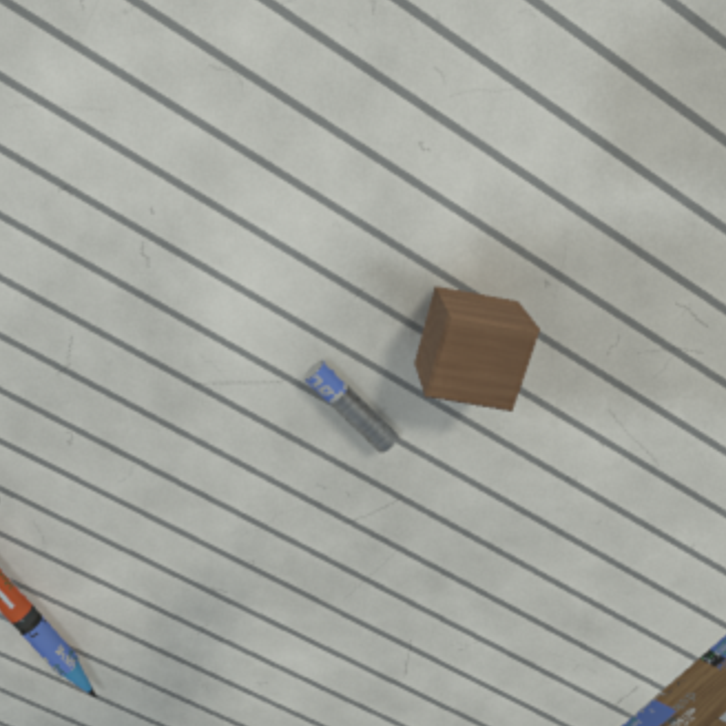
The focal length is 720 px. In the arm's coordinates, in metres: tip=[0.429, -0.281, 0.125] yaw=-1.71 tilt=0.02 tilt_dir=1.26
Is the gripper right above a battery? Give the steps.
Battery: pixel (350, 406)
Going straight down, the gripper lands at: (335, 221)
Gap right in the picture ≈ 0.009 m
Gap up in the picture ≈ -0.068 m
Picture right, in the arm's axes = (cos(yaw), sin(yaw)) = (cos(-1.71), sin(-1.71)) = (-0.139, -0.990)
Picture up, in the arm's axes = (-sin(yaw), cos(yaw)) = (0.990, -0.139)
Move = gap right × picture right + gap up × picture up = 0.009 × (-0.139, -0.990) + (-0.068) × (0.990, -0.139) = (-0.069, 0.001) m
New position = tip + move = (0.429, -0.281) + (-0.069, 0.001) = (0.360, -0.280) m
Distance to move = √((-0.069)² + 0.001²) = 0.069 m
Lined up (within 0.02 m)? 0.069 ≥ 0.02, so no
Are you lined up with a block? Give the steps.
Block: pixel (474, 348)
Going straight down, the gripper lands at: (335, 221)
Gap right in the picture ≈ 0.047 m
Gap up in the picture ≈ -0.036 m
Picture right, in the arm's axes = (cos(yaw), sin(yaw)) = (cos(-1.71), sin(-1.71)) = (-0.139, -0.990)
Picture up, in the arm's axes = (-sin(yaw), cos(yaw)) = (0.990, -0.139)
Move = gap right × picture right + gap up × picture up = 0.047 × (-0.139, -0.990) + (-0.036) × (0.990, -0.139) = (-0.042, -0.042) m
New position = tip + move = (0.429, -0.281) + (-0.042, -0.042) = (0.387, -0.323) m
Distance to move = √((-0.042)² + (-0.042)²) = 0.059 m
Lined up (within 0.02 m)? 0.059 ≥ 0.02, so no
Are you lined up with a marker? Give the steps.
Marker: pixel (18, 609)
Going straight down, the gripper lands at: (335, 221)
Gap right in the picture ≈ -0.135 m
Gap up in the picture ≈ -0.174 m
Picture right, in the arm's axes = (cos(yaw), sin(yaw)) = (cos(-1.71), sin(-1.71)) = (-0.139, -0.990)
Picture up, in the arm's axes = (-sin(yaw), cos(yaw)) = (0.990, -0.139)
Move = gap right × picture right + gap up × picture up = -0.135 × (-0.139, -0.990) + (-0.174) × (0.990, -0.139) = (-0.153, 0.158) m
New position = tip + move = (0.429, -0.281) + (-0.153, 0.158) = (0.276, -0.123) m
Distance to move = √((-0.153)² + 0.158²) = 0.220 m
Lined up (within 0.02 m)? 0.220 ≥ 0.02, so no
